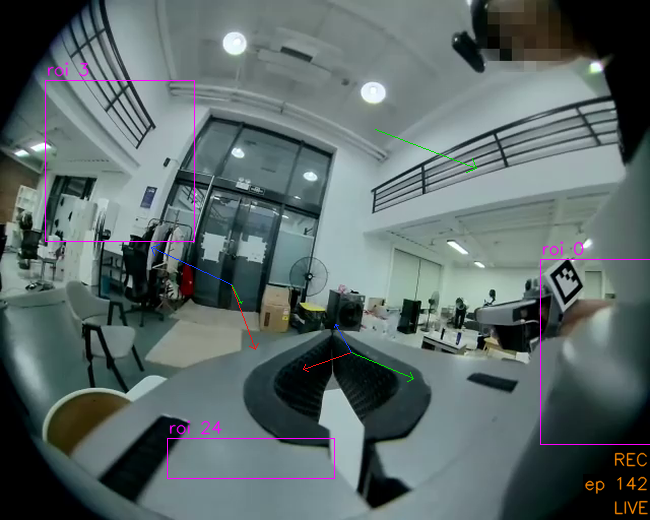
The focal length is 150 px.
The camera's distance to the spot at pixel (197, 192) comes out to 8.4 ft.
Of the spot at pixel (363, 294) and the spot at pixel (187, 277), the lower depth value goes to the spot at pixel (187, 277).
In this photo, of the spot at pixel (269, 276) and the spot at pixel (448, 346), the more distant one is the spot at pixel (269, 276).
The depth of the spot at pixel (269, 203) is 10.6 ft.
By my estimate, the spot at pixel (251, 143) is 9.9 ft from the camera.
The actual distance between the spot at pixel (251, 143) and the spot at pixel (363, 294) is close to 15.6 ft.
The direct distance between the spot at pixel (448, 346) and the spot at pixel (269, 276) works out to 11.2 ft.
